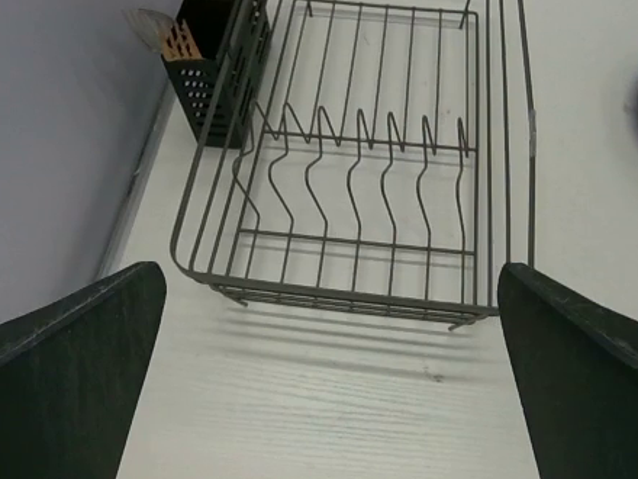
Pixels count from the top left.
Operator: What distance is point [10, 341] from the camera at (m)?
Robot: 0.094
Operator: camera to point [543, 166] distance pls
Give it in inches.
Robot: 21.1
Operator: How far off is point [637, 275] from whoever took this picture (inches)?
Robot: 19.0
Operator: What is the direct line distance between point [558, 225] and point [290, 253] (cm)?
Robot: 24.6
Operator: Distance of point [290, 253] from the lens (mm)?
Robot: 512
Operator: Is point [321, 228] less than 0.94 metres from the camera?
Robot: Yes
